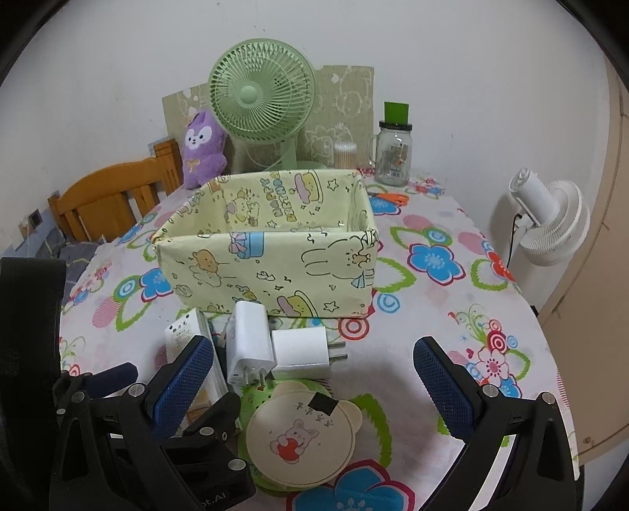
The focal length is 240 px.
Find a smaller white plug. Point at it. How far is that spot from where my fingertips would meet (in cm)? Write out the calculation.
Where the fingertips would meet: pixel (314, 336), depth ≈ 12.9 cm
Smaller white plug: pixel (301, 348), depth ≈ 18.0 cm
Forward = object depth - fingertip depth = 18.0 - 12.9 = 5.1 cm
Right of the fingertips ≈ -1.0 cm
Down from the fingertips ≈ 2.5 cm
Distance = sqrt(forward^2 + right^2 + down^2) = sqrt(5.1^2 + (-1.0)^2 + 2.5^2) = 5.8 cm
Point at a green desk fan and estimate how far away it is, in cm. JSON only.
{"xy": [262, 106], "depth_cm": 33.9}
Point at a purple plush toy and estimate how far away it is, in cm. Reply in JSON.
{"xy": [205, 151], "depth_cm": 50.5}
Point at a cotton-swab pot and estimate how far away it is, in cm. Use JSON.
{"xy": [345, 154], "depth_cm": 50.9}
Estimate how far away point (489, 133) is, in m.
0.473
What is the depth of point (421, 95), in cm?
45.3
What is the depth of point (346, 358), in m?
0.197
